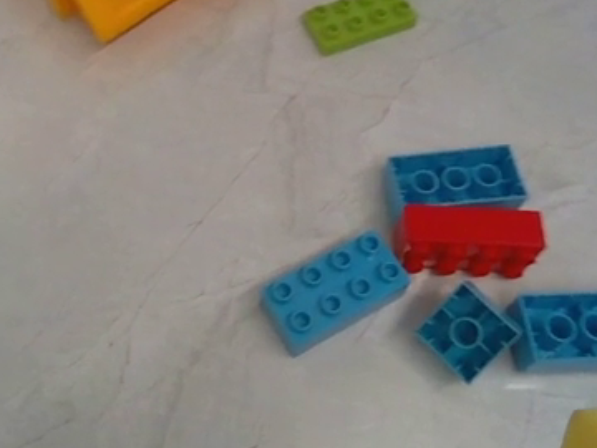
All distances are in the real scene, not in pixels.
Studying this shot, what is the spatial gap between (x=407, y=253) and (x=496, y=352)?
0.193 ft

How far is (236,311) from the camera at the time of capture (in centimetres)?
31.5

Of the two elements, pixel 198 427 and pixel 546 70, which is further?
pixel 546 70

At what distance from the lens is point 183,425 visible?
0.948ft

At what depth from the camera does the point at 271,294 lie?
11.75 inches

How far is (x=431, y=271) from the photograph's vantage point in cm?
33.2

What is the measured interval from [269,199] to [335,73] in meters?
0.095

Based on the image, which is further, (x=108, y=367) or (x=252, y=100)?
(x=252, y=100)

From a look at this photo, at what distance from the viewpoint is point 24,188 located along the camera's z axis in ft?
1.109

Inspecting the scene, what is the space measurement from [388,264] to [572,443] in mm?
213

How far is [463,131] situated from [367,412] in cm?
16.7

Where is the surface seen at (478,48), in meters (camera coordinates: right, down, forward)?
(0.108, -0.106, 0.403)

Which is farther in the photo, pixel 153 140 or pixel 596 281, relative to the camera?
pixel 153 140

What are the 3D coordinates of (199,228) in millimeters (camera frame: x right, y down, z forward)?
(-51, 2, 335)

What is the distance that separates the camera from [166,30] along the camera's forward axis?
1.299 ft

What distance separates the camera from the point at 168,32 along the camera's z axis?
395 mm

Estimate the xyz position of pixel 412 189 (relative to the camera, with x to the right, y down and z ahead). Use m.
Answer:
(0.056, -0.017, 0.331)

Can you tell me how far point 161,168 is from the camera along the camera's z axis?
0.349m

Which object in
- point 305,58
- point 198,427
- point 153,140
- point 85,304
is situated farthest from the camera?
point 305,58

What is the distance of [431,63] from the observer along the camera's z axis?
0.395 m

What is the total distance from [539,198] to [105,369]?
238 mm

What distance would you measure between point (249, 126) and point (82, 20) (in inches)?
5.30

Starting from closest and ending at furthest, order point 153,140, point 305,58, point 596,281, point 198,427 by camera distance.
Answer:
point 198,427 → point 596,281 → point 153,140 → point 305,58
